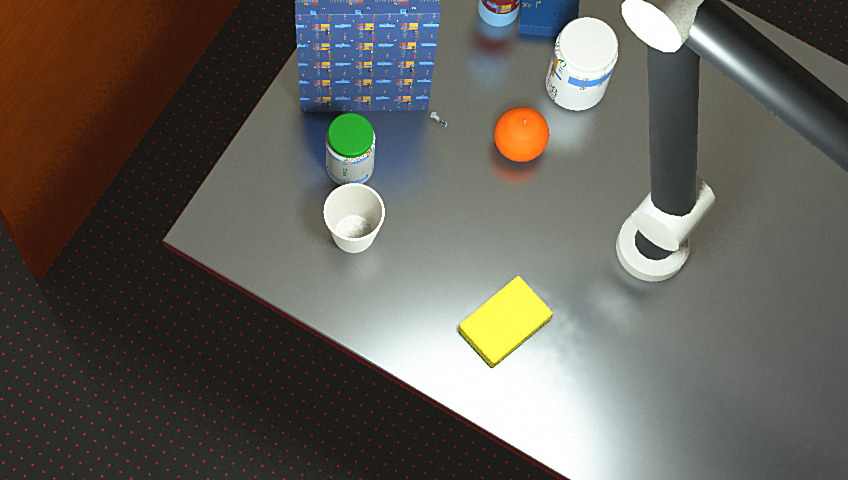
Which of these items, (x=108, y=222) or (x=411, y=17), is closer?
(x=411, y=17)

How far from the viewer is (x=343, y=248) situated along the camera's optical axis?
2259mm

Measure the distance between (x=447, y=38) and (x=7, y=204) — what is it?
808 millimetres

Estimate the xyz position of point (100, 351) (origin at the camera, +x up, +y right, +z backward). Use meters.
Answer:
(-0.205, -0.595, -2.964)

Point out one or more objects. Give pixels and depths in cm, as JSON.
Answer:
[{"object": "jar", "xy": [350, 149], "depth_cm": 219.4}, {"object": "sponge", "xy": [504, 322], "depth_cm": 221.5}]

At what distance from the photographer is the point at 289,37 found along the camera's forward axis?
10.469 ft

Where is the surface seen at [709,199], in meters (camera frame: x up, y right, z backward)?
(0.053, 0.376, -2.125)

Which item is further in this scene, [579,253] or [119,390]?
[119,390]

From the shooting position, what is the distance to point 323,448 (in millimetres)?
2925

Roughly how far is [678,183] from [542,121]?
318 millimetres

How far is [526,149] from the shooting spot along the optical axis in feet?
7.466

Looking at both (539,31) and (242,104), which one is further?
(242,104)

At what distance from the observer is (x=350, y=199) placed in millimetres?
2246

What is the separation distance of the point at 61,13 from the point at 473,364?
840mm

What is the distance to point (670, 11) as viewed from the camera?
5.521ft

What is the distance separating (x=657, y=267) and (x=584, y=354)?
0.159 m

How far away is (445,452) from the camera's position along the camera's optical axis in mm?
2933

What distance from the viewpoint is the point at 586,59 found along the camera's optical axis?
88.06 inches
